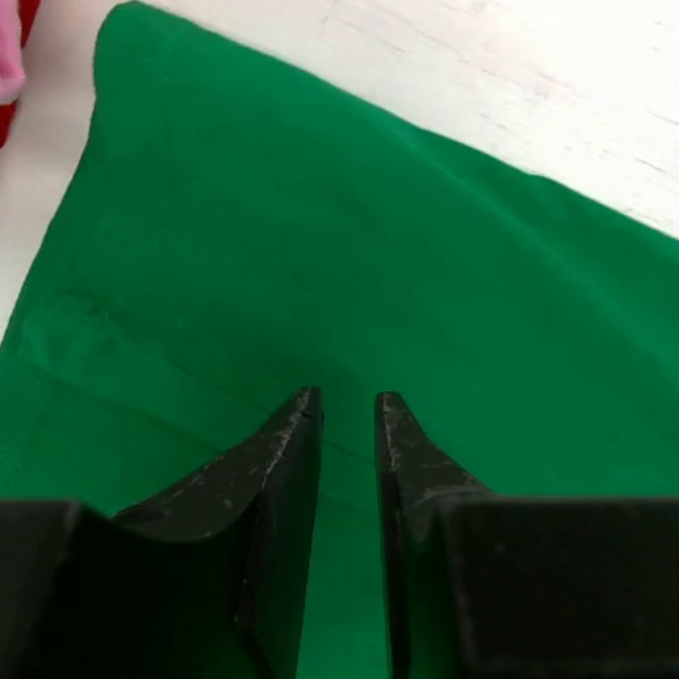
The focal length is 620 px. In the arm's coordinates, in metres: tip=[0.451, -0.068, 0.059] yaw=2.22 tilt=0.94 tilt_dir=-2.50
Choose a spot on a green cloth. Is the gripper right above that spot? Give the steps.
Green cloth: at (263, 236)
Where the gripper would land: (349, 398)
Offset right in the picture ≈ -0.026 m
Offset up in the picture ≈ 0.049 m
Picture right, in the arm's axes = (cos(yaw), sin(yaw)) = (cos(2.22), sin(2.22)) = (-0.605, 0.797)
Picture up, in the arm's axes = (-sin(yaw), cos(yaw)) = (-0.797, -0.605)
Move = offset right × picture right + offset up × picture up = -0.026 × (-0.605, 0.797) + 0.049 × (-0.797, -0.605) = (-0.023, -0.050) m
New position = tip + move = (0.451, -0.068) + (-0.023, -0.050) = (0.428, -0.118) m
Length of the move = √((-0.023)² + (-0.050)²) = 0.055 m
Lined up (within 0.02 m)? 0.055 ≥ 0.02, so no
